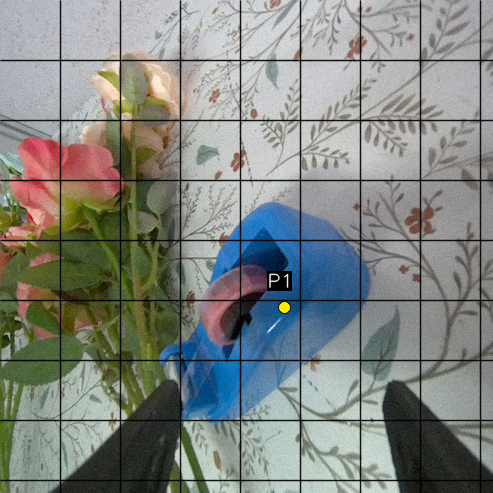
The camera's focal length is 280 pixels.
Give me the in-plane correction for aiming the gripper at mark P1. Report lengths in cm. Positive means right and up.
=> (+0.0, +1.5)
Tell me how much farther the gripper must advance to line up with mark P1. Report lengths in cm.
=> 2.6
